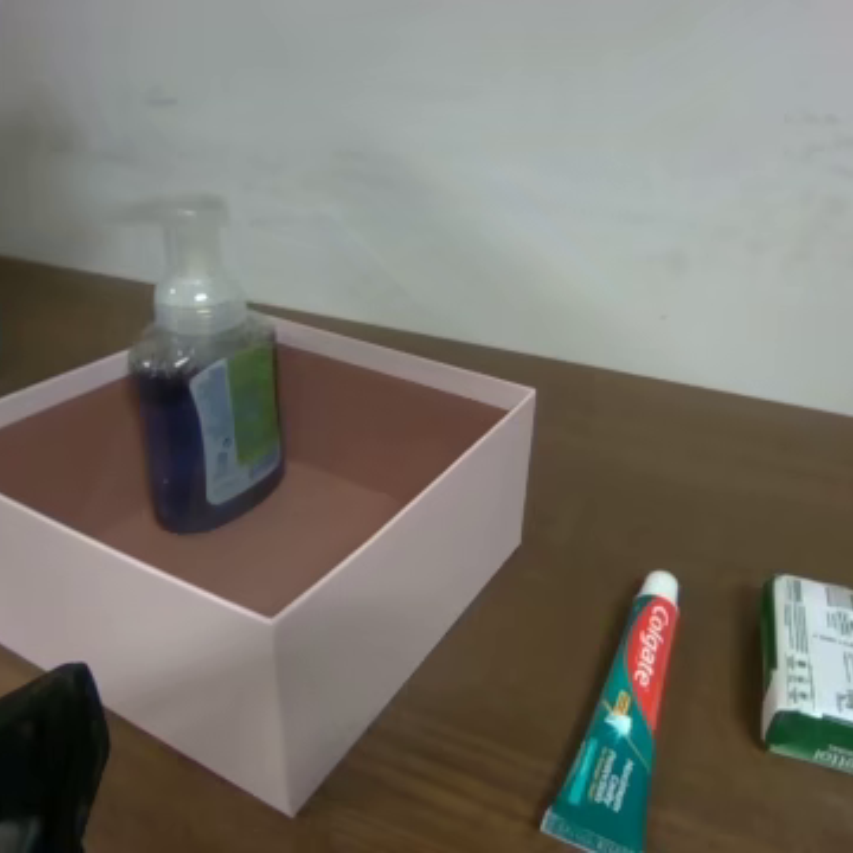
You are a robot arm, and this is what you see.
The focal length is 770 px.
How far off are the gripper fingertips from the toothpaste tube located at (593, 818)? Straight-line range from the fingertips to the toothpaste tube located at (593, 818): 200 mm.
